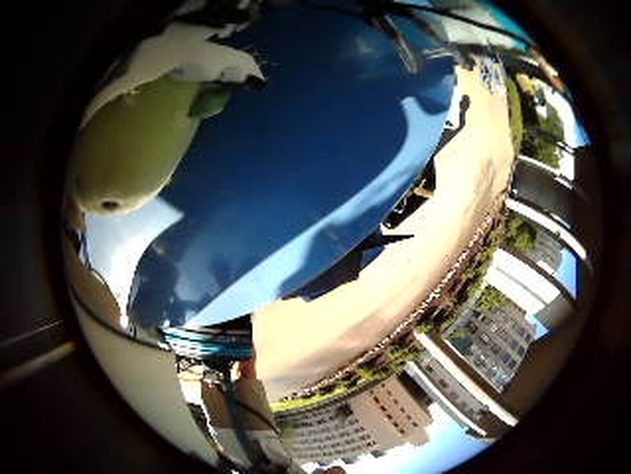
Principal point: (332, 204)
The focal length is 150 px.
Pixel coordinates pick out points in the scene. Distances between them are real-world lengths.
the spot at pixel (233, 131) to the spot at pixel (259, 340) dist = 2.03 m.
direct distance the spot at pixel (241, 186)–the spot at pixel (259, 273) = 0.09 m.
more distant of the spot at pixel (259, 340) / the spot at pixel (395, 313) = The spot at pixel (395, 313).
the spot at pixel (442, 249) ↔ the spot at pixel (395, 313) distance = 1.50 m.
